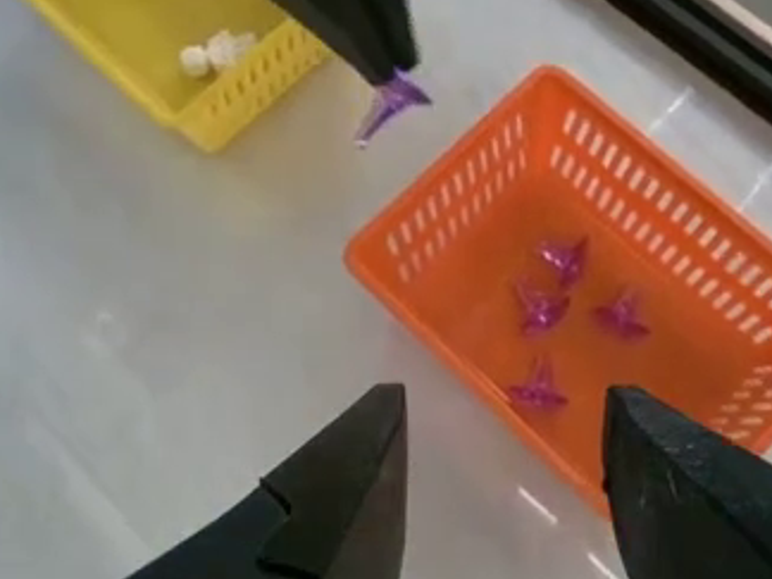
how much further does the gripper need to advance to be level with the orange basket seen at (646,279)
About 214 mm.

how far left or right do the fingers have to go to be in line with the orange basket
Right 71 mm.

